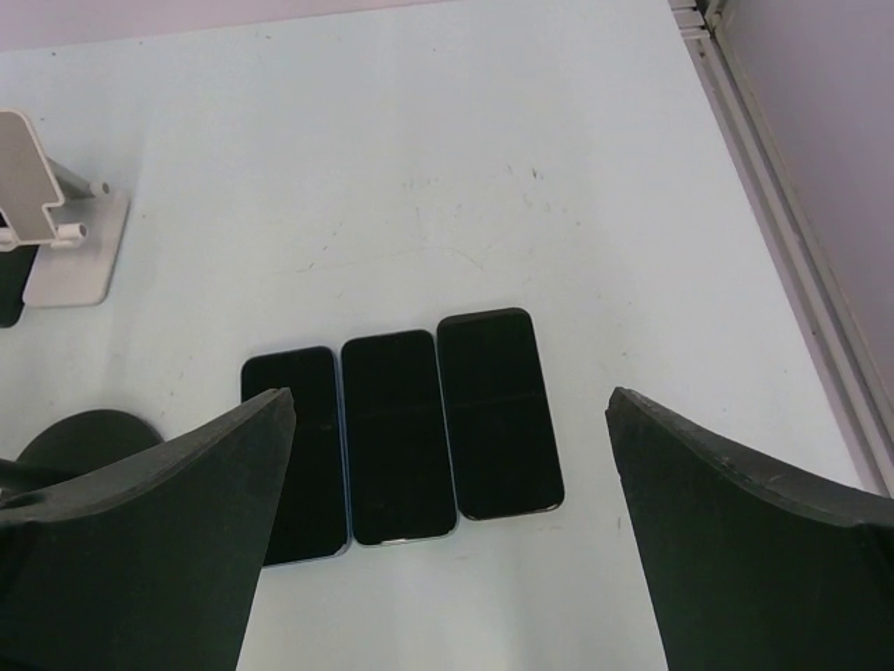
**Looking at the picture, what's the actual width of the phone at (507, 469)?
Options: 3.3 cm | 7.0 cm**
7.0 cm

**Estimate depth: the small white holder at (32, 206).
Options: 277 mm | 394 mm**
394 mm

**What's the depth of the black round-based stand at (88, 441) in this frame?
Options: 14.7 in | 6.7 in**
14.7 in

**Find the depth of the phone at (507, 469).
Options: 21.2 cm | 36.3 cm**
36.3 cm

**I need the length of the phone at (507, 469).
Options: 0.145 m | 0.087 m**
0.145 m

